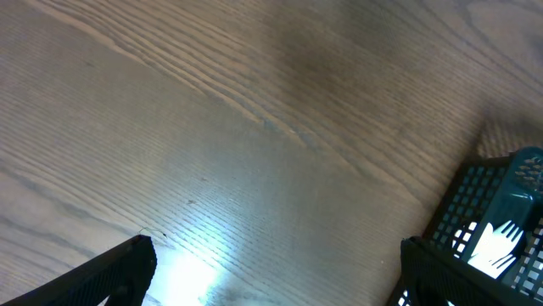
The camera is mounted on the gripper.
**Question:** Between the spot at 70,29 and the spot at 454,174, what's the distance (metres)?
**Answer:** 0.501

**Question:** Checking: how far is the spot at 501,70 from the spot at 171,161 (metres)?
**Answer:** 0.424

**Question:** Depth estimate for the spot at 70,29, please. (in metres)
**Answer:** 0.329

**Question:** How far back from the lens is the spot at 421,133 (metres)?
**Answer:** 0.338

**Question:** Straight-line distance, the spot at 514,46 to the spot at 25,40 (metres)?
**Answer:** 0.599

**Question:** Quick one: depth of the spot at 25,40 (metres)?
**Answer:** 0.328

